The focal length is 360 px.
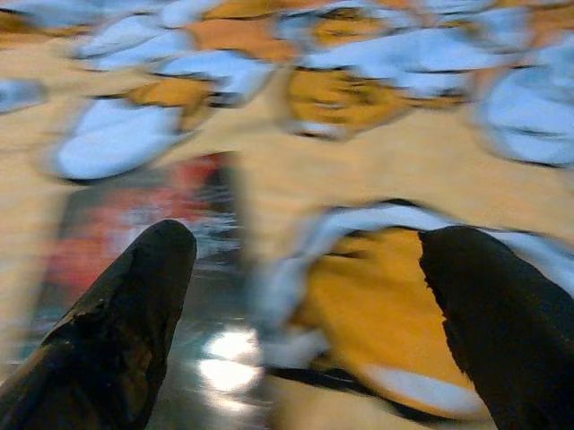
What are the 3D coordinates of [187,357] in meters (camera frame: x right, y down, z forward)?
(-0.051, 0.075, 0.188)

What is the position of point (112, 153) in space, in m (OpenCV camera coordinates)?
(-0.148, -0.050, 0.312)

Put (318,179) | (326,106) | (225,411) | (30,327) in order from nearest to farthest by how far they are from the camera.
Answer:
1. (225,411)
2. (30,327)
3. (318,179)
4. (326,106)

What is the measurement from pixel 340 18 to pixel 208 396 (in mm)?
510

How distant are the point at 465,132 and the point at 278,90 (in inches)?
6.96

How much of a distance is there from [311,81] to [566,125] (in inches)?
9.15

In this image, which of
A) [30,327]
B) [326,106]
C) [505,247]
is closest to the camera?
[505,247]

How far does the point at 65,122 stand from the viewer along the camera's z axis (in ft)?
1.136

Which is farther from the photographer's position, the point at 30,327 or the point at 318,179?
the point at 318,179

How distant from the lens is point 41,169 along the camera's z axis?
0.303 m

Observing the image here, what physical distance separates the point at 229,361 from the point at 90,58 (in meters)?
0.426

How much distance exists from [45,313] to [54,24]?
1.647 feet

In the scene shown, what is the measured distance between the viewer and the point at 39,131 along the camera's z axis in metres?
0.338

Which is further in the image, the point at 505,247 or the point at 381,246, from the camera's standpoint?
the point at 381,246

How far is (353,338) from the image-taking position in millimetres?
193

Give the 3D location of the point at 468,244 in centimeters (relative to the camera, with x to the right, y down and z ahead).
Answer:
(4.3, 0.8, 8.6)

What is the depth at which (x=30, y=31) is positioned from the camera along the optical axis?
520mm

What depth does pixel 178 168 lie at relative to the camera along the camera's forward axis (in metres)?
0.281

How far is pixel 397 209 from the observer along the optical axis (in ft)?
0.813

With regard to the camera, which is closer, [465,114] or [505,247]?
[505,247]

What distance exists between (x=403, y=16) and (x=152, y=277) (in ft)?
1.839

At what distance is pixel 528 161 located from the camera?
0.282 metres

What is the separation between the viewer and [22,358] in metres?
0.199
